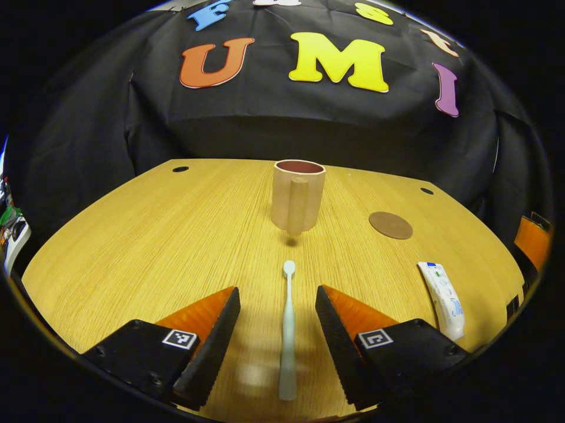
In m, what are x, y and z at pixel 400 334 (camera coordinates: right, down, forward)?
(0.060, 0.070, 0.060)

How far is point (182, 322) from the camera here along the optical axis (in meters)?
0.08

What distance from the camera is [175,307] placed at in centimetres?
14.3

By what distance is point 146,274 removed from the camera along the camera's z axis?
0.17 m

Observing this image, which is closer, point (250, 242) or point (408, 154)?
point (250, 242)

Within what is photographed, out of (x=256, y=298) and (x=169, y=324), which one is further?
(x=256, y=298)

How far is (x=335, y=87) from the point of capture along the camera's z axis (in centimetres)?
44.7

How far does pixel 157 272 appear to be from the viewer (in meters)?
0.18

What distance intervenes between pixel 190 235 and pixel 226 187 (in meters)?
0.18

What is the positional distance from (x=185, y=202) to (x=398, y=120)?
26.56 inches

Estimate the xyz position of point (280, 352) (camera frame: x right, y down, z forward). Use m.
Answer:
(-0.001, 0.137, 0.118)

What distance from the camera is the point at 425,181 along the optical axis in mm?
590

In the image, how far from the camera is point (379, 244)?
25.2 centimetres

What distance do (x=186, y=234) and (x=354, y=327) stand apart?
248mm

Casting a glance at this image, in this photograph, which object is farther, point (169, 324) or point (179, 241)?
point (179, 241)

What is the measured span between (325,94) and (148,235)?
1.998ft

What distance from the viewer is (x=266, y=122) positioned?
20.54 inches

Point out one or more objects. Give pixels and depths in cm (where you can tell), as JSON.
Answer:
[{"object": "pale toothbrush", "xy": [288, 329], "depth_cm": 13.3}, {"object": "round brown coaster", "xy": [390, 225], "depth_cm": 29.8}, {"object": "beige cup", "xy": [297, 195], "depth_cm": 20.5}, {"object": "wooden desktop", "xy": [153, 235], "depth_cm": 23.4}, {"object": "white toothpaste tube", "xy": [443, 296]}]
